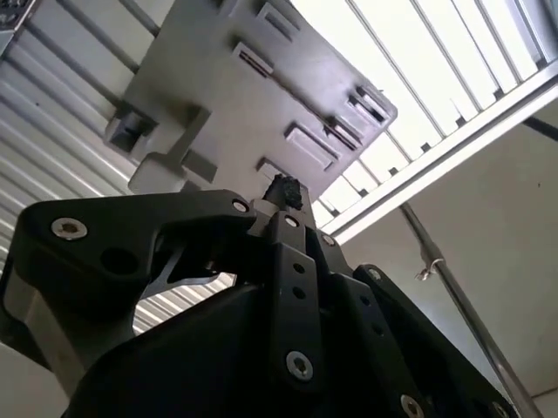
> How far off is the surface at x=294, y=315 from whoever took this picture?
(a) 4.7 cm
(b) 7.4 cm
(b)
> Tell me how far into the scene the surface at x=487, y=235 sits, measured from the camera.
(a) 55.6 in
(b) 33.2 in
(a)
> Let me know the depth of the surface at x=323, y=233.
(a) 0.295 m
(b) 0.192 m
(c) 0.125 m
(c)
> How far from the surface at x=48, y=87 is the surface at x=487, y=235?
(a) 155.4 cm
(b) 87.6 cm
(a)
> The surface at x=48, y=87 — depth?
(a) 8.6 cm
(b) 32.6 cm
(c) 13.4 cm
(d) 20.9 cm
(b)
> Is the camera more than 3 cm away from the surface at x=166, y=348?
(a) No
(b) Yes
(b)
